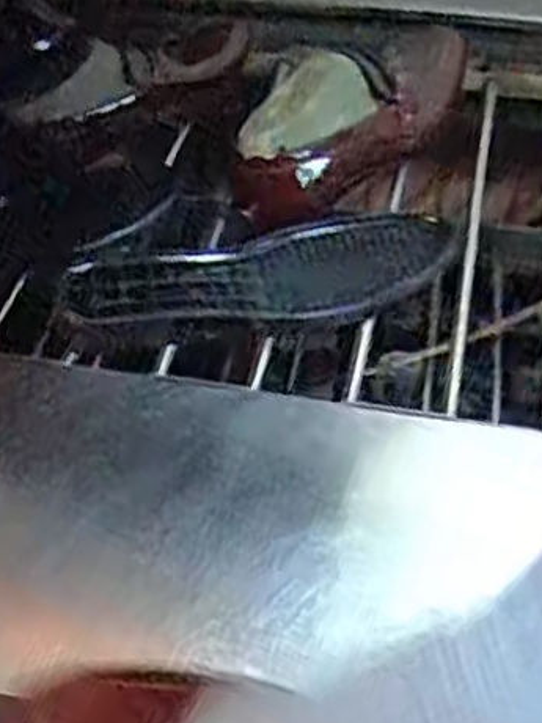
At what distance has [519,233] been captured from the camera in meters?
1.059

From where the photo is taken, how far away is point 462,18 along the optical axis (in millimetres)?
905

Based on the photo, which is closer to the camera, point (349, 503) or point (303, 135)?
point (349, 503)

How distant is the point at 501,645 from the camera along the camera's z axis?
0.550 ft

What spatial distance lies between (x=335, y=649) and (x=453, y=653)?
0.347 meters

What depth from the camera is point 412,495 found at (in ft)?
1.811

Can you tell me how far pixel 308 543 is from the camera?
53.9cm

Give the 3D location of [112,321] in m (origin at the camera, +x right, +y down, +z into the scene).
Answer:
(-0.110, -0.027, 0.690)

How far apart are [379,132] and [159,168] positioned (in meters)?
0.187

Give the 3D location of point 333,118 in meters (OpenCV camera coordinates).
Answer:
(0.048, -0.187, 0.775)

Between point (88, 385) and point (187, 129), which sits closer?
point (88, 385)

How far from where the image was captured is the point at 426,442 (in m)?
0.581

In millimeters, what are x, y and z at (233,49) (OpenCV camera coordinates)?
(-35, -289, 936)

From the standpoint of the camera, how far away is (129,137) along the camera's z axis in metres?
0.845

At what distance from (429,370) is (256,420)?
0.387 meters

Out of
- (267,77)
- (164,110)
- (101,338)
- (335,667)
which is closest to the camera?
(335,667)

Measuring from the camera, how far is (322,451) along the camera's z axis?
0.585 meters

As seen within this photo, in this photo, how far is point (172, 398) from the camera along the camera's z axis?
61.1 cm

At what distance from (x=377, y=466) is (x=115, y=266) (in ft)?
0.854

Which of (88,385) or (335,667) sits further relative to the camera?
(88,385)

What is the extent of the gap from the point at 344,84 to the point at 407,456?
13.10 inches

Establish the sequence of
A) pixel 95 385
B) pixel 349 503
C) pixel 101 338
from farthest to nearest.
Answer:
pixel 101 338 > pixel 95 385 > pixel 349 503

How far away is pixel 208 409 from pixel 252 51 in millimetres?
457
